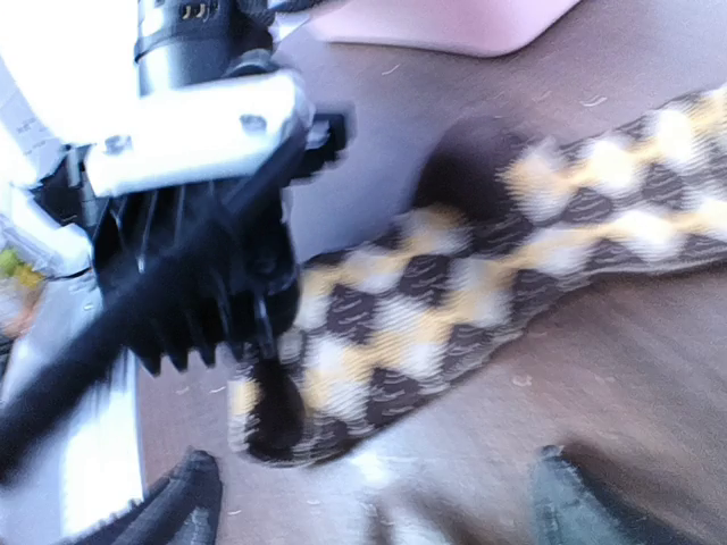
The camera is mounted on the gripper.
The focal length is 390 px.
**What's the range from the camera to the point at [311, 182]?
A. 14.0 in
B. 9.1 in
C. 5.8 in**
B

**Report the point-to-point distance between the point at [311, 182] and the point at [531, 300].
A. 6.1 in
B. 11.9 in
C. 23.1 in
D. 45.1 in**
A

**Which is closer to the camera if you compare the point at [553, 192] and the point at [476, 462]?
A. the point at [553, 192]
B. the point at [476, 462]**
B

**What's the distance to the point at [307, 343] from the camera position?
A. 6.1 in
B. 3.7 in**
A

**Which is at less depth: the point at [632, 17] or the point at [531, 300]?
A. the point at [632, 17]
B. the point at [531, 300]**
B

**What's the camera's distance to the point at [543, 167]?
A. 10.5 in
B. 5.5 in
C. 20.0 in**
B

